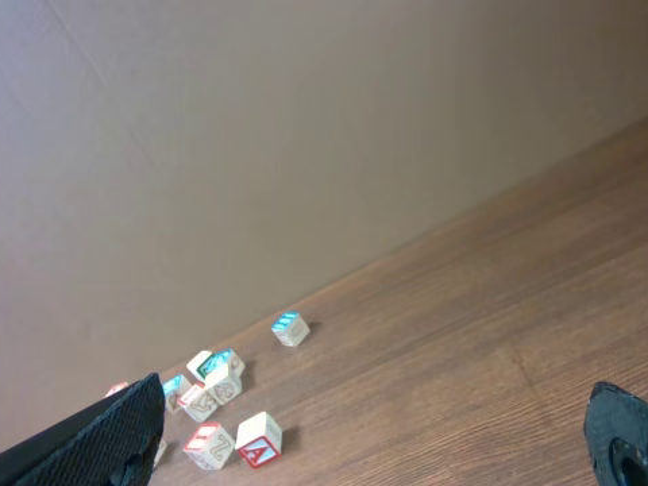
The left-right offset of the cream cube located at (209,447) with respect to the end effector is 155 millimeters to the left.
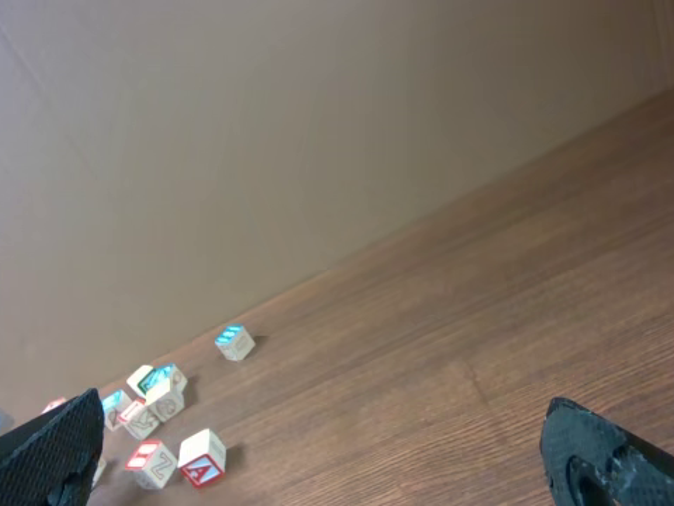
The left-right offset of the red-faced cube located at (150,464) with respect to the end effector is 157 millimeters to the left.
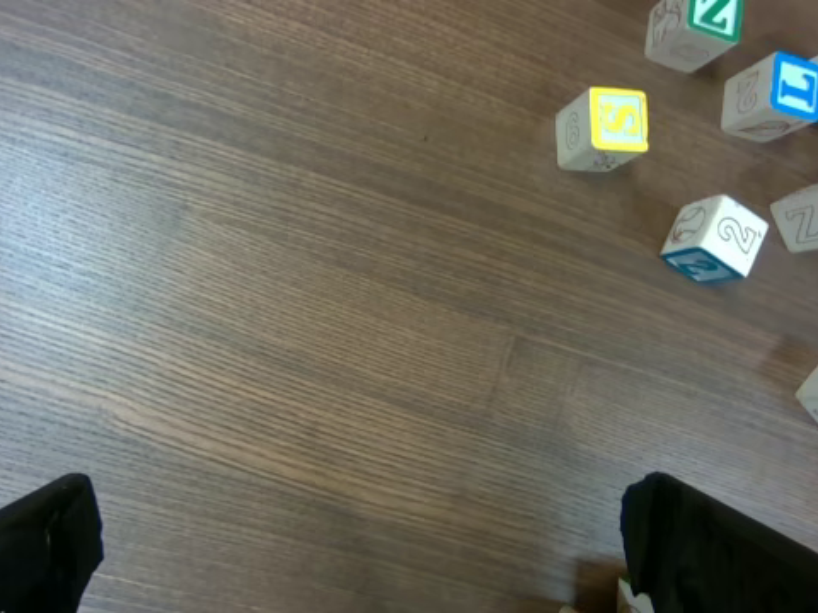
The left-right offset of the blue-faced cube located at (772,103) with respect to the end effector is 199 millimeters to the right.
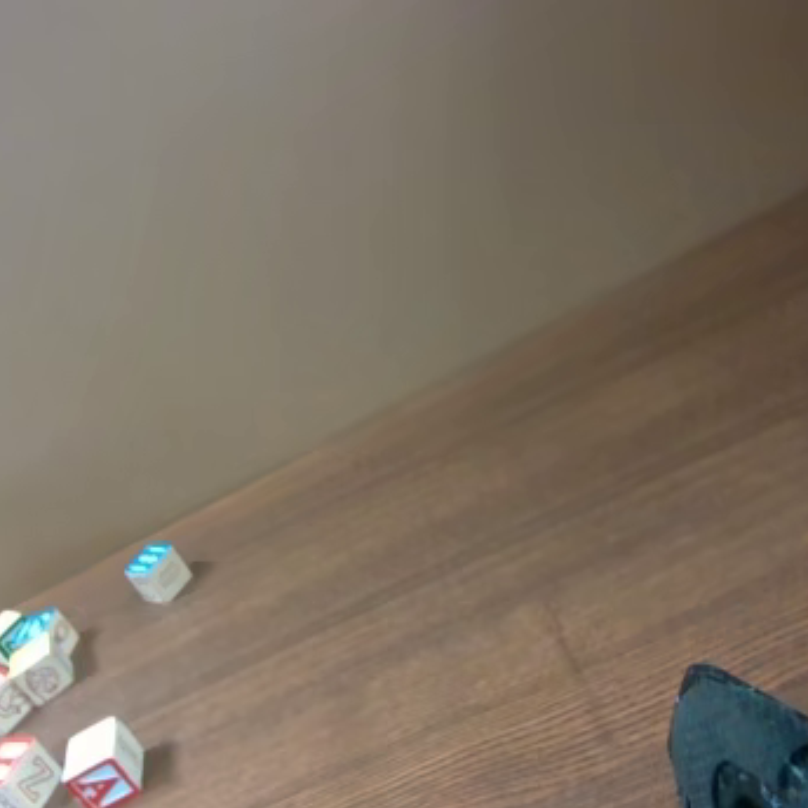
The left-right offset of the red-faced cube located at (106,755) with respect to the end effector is 100 millimeters to the left.
